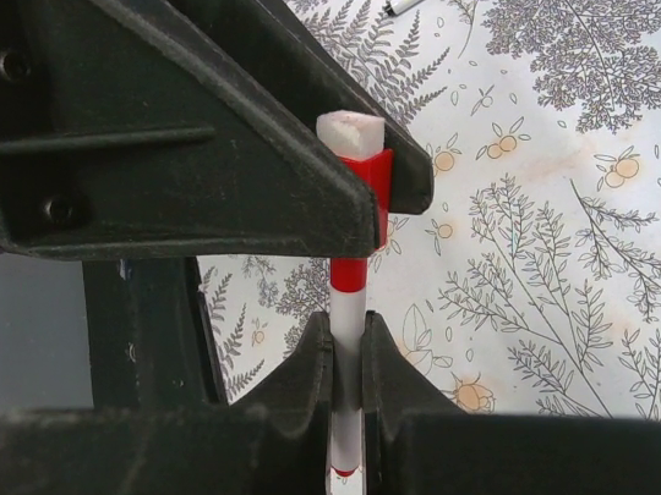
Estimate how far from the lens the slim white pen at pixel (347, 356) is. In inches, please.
5 in
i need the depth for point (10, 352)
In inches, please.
20 in
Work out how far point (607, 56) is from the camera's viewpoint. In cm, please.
24 cm
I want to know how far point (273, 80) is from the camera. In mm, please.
118 mm
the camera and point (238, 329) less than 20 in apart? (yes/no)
yes
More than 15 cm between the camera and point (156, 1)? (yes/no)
no
